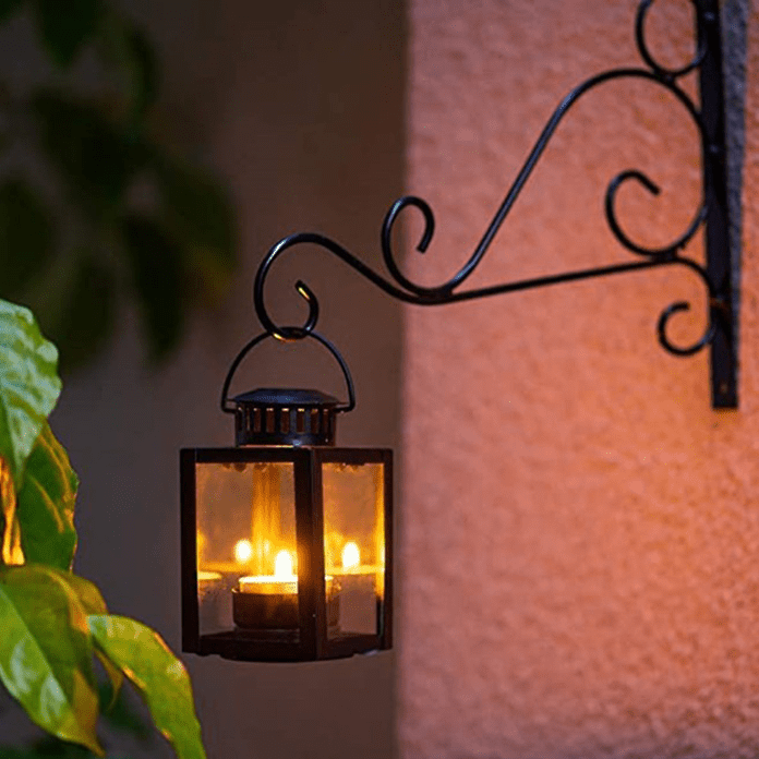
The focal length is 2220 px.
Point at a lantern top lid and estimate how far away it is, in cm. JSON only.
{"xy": [285, 417], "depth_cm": 81.5}
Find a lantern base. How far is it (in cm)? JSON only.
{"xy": [285, 647], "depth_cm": 81.4}
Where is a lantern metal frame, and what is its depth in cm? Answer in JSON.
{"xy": [306, 558], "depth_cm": 80.8}
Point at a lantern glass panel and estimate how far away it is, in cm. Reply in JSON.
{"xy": [354, 543], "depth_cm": 83.3}
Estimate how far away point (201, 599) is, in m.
0.840
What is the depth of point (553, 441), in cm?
106.6
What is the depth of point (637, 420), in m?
1.083
